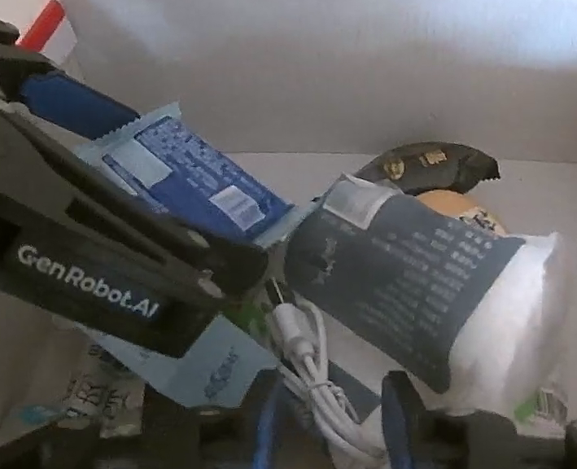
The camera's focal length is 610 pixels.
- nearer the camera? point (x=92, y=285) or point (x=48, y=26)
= point (x=92, y=285)
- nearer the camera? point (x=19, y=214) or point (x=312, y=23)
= point (x=19, y=214)
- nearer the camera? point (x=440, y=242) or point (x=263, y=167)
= point (x=440, y=242)
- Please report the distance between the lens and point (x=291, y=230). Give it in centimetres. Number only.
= 21.4
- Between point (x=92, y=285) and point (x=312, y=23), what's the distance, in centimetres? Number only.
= 18.3
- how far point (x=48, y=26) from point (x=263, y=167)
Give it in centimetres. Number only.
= 13.2
